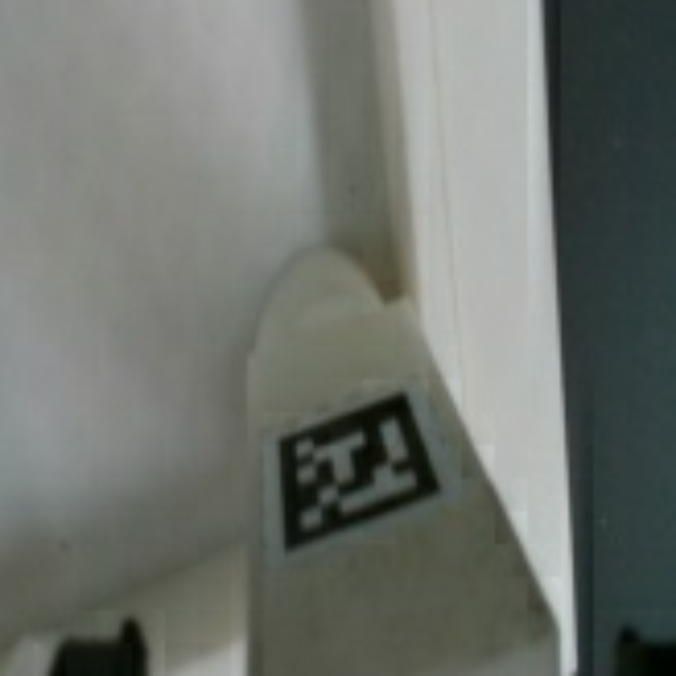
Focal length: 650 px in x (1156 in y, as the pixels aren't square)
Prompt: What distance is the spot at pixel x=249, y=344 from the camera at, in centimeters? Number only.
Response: 15.1

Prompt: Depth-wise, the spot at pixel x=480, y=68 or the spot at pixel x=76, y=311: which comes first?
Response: spot at pixel x=480, y=68

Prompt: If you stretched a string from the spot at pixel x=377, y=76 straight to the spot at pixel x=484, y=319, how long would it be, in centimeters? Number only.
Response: 4.0

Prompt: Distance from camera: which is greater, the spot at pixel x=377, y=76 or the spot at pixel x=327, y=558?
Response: spot at pixel x=377, y=76

